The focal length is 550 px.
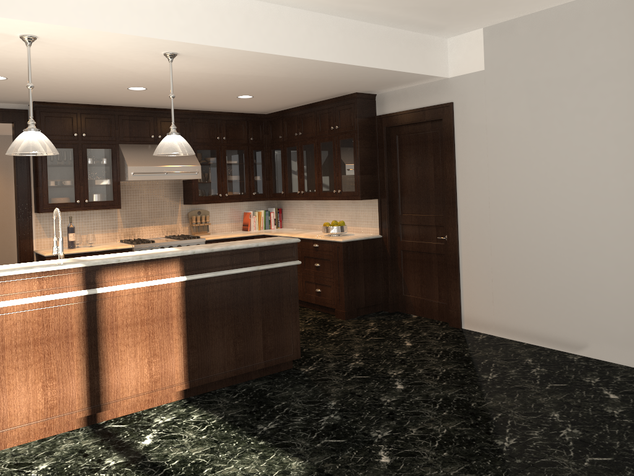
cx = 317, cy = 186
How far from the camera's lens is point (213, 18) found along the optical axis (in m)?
4.06

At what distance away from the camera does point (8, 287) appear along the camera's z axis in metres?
3.29

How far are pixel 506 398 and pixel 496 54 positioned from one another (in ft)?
10.2

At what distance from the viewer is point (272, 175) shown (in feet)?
25.9

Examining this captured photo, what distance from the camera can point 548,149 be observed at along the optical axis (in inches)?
190

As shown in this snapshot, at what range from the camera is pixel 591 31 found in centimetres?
449

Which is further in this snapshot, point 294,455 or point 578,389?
point 578,389

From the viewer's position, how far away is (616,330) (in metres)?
4.40

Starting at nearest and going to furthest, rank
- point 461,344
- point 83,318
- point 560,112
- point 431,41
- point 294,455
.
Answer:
1. point 294,455
2. point 83,318
3. point 560,112
4. point 461,344
5. point 431,41

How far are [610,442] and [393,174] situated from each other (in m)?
3.79

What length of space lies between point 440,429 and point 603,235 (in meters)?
2.21

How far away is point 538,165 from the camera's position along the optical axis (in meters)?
4.90

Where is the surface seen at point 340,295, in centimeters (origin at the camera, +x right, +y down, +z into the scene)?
(27, 125, 625)

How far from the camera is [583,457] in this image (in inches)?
117

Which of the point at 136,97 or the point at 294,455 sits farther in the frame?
the point at 136,97

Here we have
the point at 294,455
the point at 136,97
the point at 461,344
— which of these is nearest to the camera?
the point at 294,455

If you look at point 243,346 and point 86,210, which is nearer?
point 243,346

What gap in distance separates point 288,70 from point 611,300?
132 inches

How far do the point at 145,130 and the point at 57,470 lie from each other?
451cm

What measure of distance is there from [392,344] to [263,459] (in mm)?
2316

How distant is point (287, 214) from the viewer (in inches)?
320

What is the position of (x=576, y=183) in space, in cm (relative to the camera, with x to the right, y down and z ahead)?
(220, -3, 463)

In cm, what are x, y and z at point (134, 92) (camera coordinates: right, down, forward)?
(-195, -100, 582)
